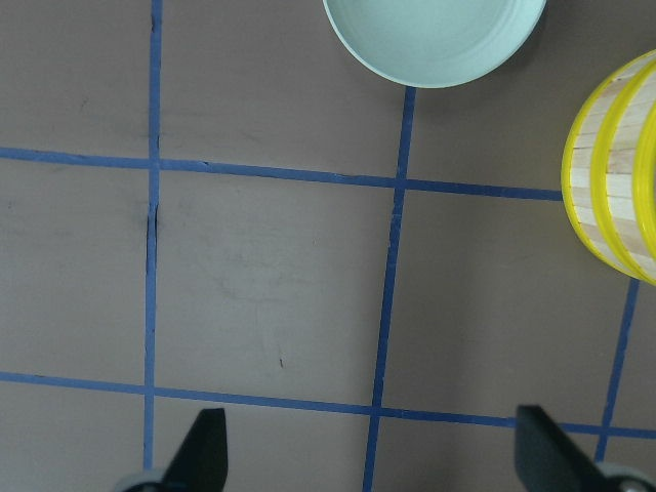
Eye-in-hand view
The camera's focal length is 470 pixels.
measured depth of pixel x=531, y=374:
0.49 m.
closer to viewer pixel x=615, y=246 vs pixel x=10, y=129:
Pixel x=615, y=246.
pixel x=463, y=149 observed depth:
0.45 m.
